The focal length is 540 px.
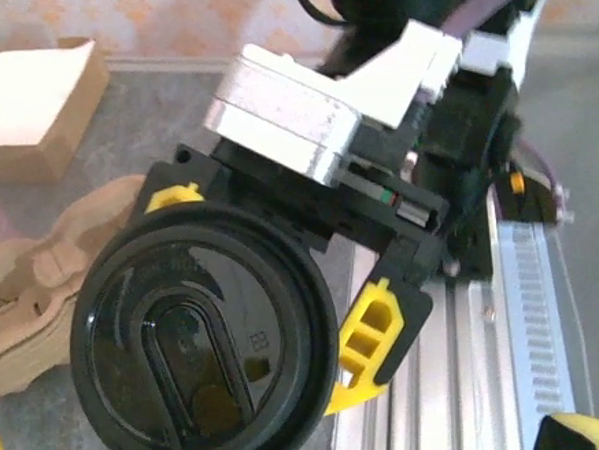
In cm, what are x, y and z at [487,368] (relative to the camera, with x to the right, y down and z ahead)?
(14.6, 11.2, 42.7)

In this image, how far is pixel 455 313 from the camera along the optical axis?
1.513ft

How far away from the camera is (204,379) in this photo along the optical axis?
0.154 m

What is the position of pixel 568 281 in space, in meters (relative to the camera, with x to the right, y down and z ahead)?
(0.230, 0.049, 0.478)

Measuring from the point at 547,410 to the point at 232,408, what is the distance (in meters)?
0.333

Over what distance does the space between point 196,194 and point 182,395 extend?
0.081 meters

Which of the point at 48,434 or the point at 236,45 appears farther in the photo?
the point at 236,45

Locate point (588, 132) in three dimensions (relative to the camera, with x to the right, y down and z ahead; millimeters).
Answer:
(306, -98, 596)

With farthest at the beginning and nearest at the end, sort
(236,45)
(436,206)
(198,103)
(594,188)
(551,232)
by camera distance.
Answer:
1. (236,45)
2. (198,103)
3. (594,188)
4. (551,232)
5. (436,206)

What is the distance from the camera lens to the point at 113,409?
156mm

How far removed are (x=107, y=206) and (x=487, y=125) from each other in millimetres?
308

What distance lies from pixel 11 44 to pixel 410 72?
0.902m

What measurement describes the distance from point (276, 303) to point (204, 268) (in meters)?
0.023

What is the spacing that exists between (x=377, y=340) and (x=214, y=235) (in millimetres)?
81

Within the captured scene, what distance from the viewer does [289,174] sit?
0.683ft

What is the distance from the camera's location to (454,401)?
0.413m

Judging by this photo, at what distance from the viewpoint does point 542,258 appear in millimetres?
493

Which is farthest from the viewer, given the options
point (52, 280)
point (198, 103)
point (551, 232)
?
point (198, 103)

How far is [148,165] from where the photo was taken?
601mm

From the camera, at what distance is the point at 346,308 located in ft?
1.536

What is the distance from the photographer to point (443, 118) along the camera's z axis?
418mm

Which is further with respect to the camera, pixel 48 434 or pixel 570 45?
pixel 570 45

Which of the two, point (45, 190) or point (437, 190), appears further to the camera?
point (45, 190)
